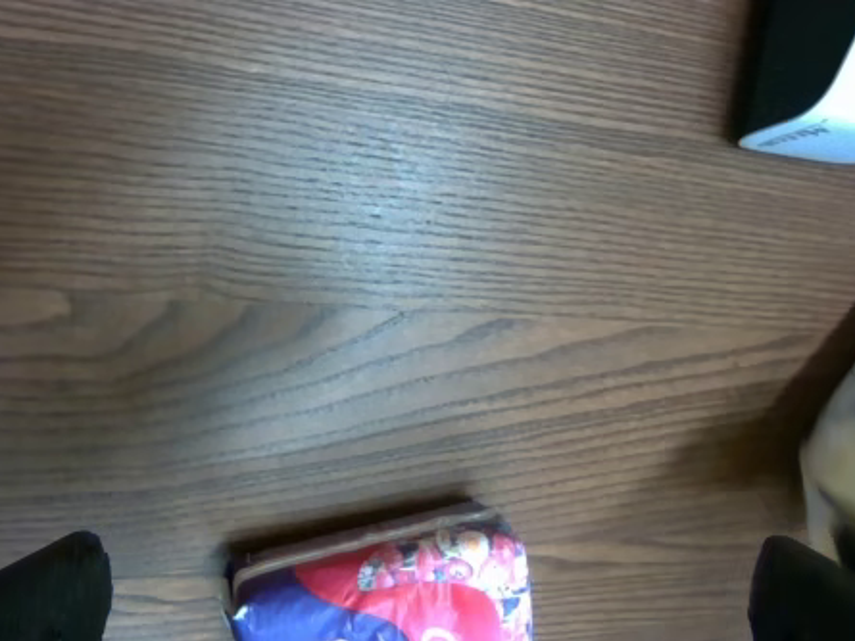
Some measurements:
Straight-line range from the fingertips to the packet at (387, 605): 16.2 centimeters.
